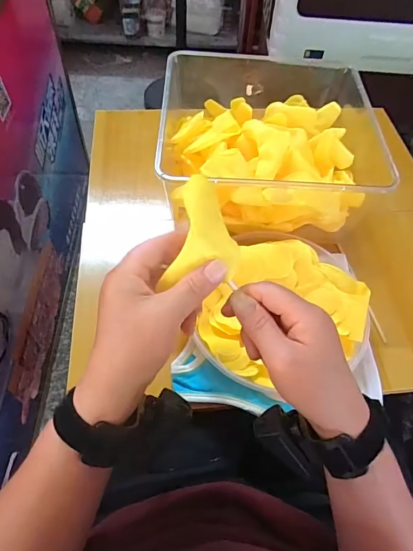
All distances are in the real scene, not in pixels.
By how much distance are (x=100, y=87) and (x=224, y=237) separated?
1.480 meters

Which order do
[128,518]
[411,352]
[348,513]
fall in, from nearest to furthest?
[348,513] < [128,518] < [411,352]

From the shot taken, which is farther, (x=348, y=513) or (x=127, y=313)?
(x=348, y=513)

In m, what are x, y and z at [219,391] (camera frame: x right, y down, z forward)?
(0.016, 0.138, 0.460)

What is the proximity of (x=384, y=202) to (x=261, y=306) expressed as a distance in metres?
0.407

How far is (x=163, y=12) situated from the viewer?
5.018 ft

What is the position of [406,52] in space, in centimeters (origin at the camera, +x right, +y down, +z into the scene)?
(59.3, -66.3, 114.7)

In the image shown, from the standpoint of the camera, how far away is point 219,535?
0.336 metres

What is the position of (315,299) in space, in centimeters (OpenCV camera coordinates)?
(13.7, 3.0, 48.4)

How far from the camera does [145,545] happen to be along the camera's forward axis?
330mm

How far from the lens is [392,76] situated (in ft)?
3.996

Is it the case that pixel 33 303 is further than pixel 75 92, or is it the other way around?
pixel 75 92

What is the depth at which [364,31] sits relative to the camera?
1.105 metres

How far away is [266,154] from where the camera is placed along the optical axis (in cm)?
53.6

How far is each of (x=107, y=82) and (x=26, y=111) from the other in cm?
90.9

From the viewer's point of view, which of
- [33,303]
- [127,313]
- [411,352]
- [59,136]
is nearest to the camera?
[127,313]

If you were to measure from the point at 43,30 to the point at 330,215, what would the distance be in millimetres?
746

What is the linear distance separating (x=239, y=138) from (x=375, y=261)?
274 millimetres

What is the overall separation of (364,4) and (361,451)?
3.988ft

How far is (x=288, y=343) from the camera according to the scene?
28.7cm

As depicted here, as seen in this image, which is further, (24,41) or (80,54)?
(80,54)

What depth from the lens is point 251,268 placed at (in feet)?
1.637

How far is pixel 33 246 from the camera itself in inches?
31.99
